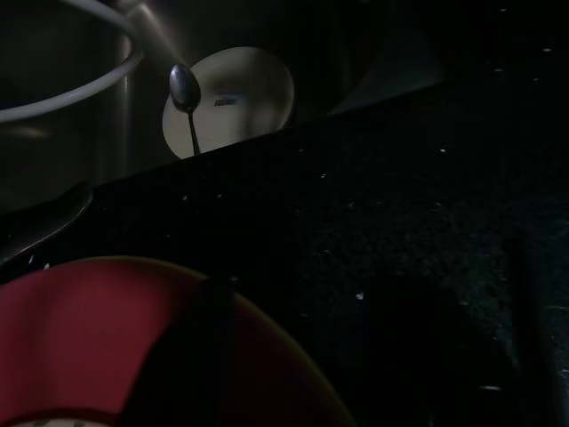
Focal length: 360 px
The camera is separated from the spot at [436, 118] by 0.129 meters.
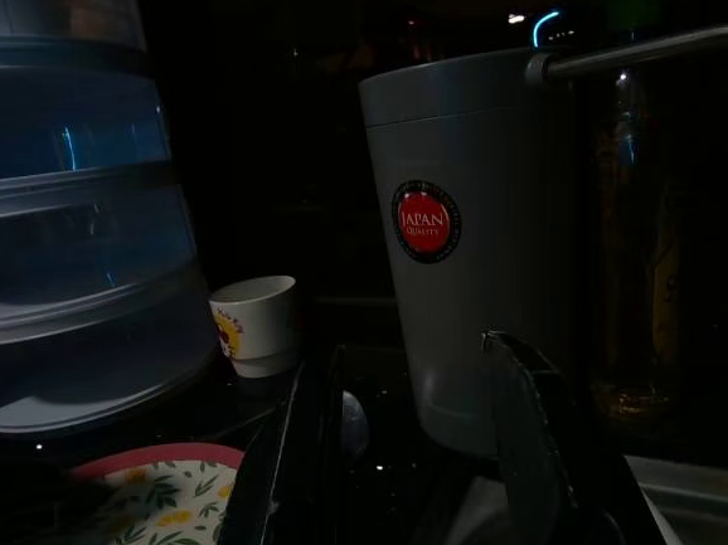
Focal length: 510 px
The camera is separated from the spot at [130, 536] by 0.285 meters.
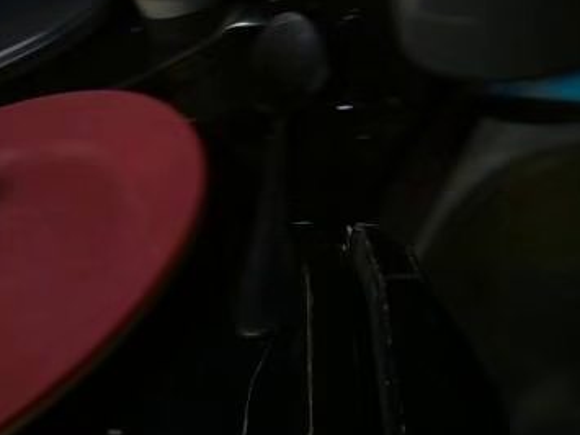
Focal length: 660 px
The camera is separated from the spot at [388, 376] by 0.072 meters.
